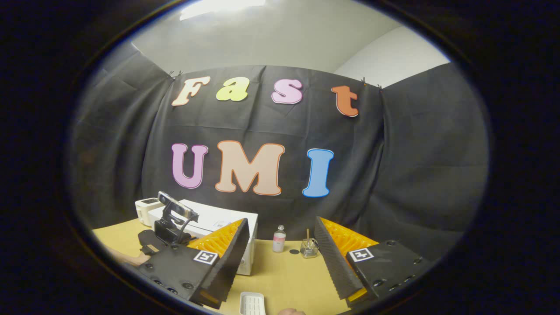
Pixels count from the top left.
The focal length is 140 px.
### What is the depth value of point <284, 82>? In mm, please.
It's about 778 mm away.

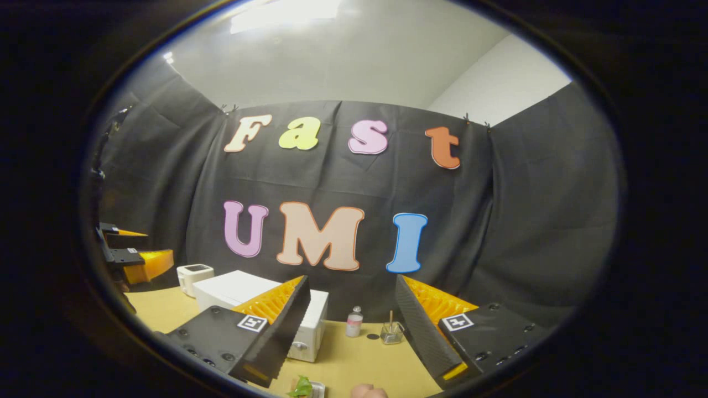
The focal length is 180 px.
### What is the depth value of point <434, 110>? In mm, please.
It's about 1666 mm away.

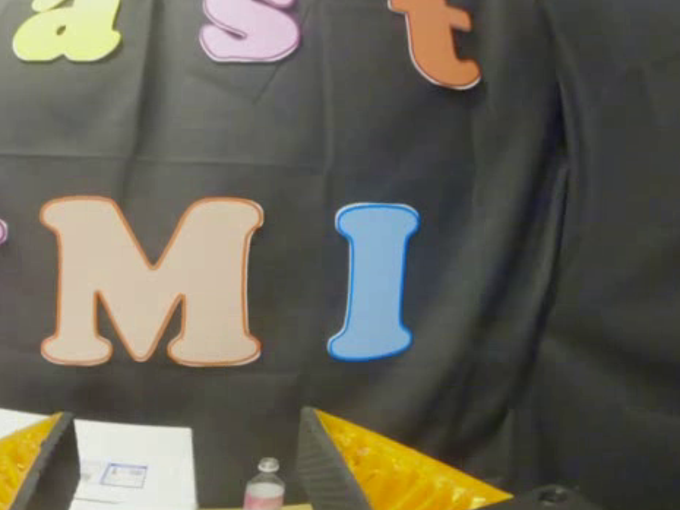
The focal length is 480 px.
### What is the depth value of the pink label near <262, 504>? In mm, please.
It's about 639 mm away.

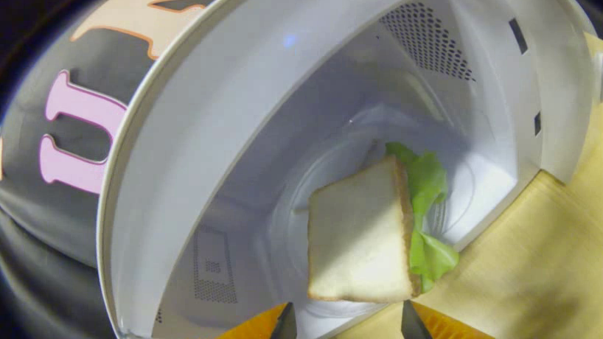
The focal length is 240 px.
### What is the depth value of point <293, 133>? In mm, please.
It's about 298 mm away.

